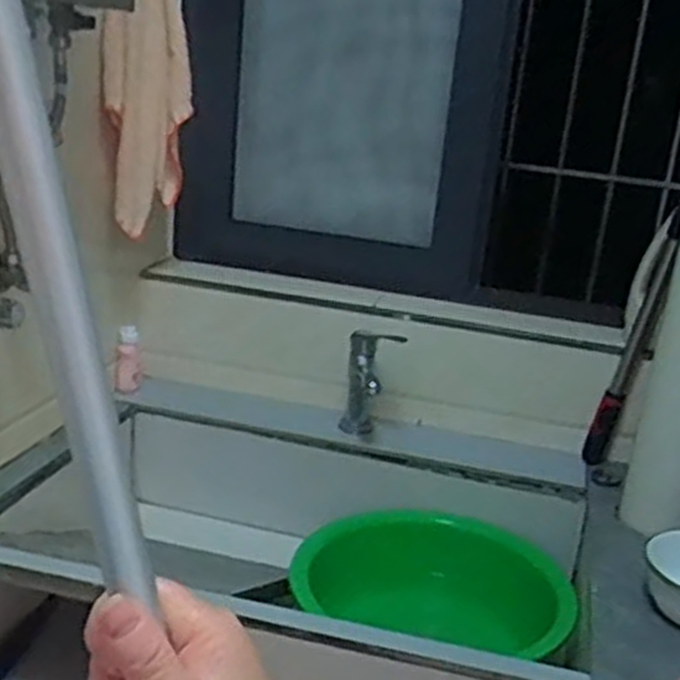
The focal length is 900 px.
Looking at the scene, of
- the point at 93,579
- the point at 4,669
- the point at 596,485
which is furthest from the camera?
the point at 596,485

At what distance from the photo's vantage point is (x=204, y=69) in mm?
1538

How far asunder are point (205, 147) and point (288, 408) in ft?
1.589

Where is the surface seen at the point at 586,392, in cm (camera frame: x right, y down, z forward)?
(37.8, 8.1, 136.4)

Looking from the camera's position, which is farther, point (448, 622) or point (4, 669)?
point (448, 622)

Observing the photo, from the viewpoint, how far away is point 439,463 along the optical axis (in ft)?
4.419

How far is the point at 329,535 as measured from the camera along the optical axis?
1323 millimetres

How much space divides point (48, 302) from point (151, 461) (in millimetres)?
1210

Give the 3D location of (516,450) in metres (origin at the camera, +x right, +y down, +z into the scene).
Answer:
(0.267, 0.168, 1.350)

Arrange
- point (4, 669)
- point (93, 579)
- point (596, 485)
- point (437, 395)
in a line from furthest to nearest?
point (437, 395) → point (596, 485) → point (4, 669) → point (93, 579)

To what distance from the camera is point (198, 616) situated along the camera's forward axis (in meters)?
0.369

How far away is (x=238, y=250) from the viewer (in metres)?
1.668

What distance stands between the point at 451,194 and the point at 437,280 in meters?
0.154

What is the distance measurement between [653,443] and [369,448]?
0.430 metres

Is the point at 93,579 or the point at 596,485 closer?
the point at 93,579

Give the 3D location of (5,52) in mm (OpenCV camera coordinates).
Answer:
(-107, -92, 295)

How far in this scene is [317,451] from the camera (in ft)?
4.646

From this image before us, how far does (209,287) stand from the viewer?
1.507 meters

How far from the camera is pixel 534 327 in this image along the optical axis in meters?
1.425

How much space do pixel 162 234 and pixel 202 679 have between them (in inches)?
51.08

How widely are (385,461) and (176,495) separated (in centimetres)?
37.1

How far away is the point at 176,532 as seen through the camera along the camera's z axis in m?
1.507

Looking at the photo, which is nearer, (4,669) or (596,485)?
(4,669)
